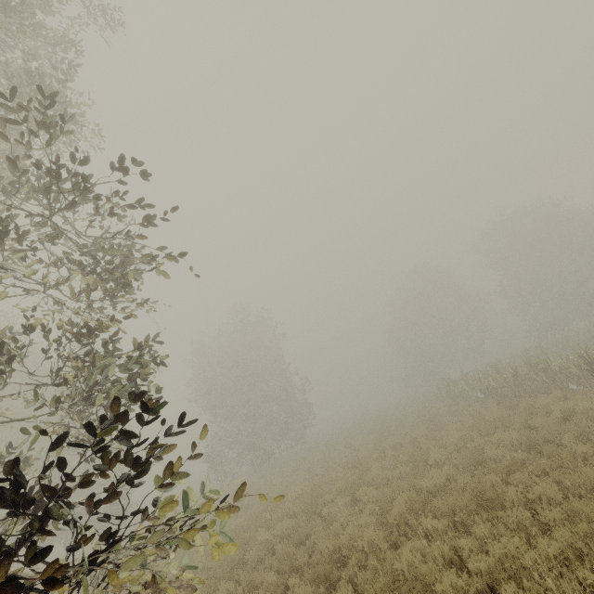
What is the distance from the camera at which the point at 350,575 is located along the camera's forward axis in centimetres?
591

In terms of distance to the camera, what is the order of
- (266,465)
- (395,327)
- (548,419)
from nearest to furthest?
(548,419) < (266,465) < (395,327)

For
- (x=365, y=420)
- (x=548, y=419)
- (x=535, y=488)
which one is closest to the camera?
(x=535, y=488)

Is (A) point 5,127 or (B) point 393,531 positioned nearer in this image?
(A) point 5,127

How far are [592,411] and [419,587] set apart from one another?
7944mm

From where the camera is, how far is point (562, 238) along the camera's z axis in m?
34.6

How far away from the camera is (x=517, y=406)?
13.0 m

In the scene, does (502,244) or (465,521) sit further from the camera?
(502,244)

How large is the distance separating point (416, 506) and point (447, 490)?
94 cm

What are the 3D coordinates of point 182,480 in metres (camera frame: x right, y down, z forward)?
(-1.17, 1.87, 3.03)

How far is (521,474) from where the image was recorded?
6.75 metres

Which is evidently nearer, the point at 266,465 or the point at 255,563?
the point at 255,563

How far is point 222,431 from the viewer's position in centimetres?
3197

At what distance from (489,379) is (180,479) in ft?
62.4

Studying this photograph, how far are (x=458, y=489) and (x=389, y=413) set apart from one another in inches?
1076

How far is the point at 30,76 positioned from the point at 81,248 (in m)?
5.35

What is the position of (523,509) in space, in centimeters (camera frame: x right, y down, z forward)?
(430, 402, 562)

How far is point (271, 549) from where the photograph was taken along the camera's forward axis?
902 cm

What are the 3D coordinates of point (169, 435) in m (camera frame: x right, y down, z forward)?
(-1.14, 1.24, 2.65)
